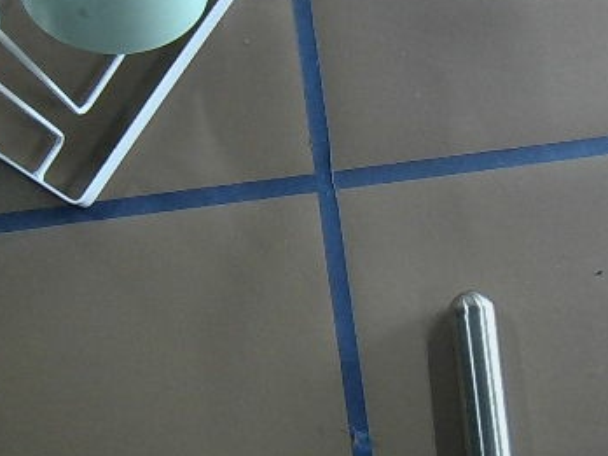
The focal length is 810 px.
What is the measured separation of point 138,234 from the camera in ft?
1.395

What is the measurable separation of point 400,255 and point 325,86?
97 millimetres

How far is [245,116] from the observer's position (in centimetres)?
43.0

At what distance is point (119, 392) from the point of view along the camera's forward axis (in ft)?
1.362

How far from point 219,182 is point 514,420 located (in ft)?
0.637

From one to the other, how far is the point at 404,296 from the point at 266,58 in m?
0.143

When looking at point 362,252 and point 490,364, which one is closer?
point 490,364

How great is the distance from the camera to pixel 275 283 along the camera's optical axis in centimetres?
41.8

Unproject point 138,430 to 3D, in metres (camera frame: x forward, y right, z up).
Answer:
(0.412, -0.082, -0.101)

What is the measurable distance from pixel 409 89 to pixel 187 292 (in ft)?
0.509

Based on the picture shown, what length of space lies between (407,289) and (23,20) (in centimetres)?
23.9

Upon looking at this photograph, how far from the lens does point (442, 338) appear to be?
1.341 feet

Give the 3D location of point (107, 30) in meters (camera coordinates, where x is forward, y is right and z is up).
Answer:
(0.332, -0.076, 0.077)

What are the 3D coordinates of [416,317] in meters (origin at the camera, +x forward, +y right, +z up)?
(0.411, 0.057, -0.046)

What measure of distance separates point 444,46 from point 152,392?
0.233 meters

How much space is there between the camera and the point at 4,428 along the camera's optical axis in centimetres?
41.6

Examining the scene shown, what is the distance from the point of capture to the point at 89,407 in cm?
41.5

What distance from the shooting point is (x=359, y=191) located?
0.422m

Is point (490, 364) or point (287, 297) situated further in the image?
point (287, 297)

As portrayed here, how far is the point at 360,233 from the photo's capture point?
0.419 m
